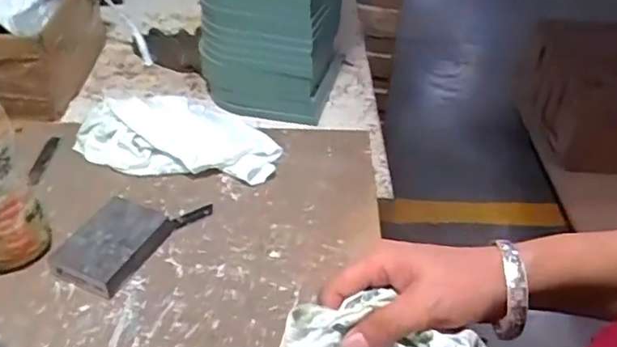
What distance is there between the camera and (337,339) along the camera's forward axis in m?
0.350

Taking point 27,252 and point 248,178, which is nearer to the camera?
point 27,252

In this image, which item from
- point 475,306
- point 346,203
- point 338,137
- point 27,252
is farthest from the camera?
point 338,137

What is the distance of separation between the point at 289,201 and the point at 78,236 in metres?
0.224

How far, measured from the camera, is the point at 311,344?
35.0cm

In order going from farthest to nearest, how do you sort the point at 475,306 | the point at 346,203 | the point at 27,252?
the point at 346,203 → the point at 27,252 → the point at 475,306

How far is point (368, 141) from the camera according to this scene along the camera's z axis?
30.07 inches

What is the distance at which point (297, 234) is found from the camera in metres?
0.624

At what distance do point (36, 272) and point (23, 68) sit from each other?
0.322 m

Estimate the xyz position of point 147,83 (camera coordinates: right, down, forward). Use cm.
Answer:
(-24.7, -13.8, 91.4)

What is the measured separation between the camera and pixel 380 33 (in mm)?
1596

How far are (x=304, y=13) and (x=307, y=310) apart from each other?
455mm

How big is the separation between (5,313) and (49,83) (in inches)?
15.12

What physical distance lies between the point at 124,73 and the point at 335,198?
0.463 m

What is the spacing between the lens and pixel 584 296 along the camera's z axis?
0.371 metres

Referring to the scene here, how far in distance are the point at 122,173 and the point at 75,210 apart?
73 mm

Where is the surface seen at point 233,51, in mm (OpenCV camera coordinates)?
(-100, -163, 793)

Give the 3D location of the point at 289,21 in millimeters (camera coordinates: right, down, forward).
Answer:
(-24, -189, 737)

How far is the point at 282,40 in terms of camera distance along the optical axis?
758mm

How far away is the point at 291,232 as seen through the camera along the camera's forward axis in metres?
0.629

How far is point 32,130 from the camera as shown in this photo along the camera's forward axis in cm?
77.7

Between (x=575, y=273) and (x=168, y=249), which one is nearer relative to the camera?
(x=575, y=273)

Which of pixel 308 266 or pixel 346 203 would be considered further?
pixel 346 203
